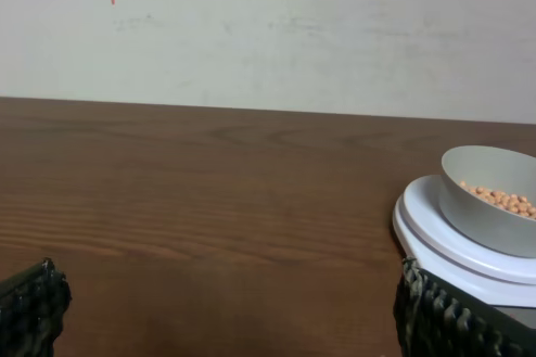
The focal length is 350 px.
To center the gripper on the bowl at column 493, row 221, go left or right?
I'm going with right.
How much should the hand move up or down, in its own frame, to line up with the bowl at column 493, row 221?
Shift 9 centimetres down.
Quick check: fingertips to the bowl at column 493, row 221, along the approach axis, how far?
Roughly 16 centimetres.
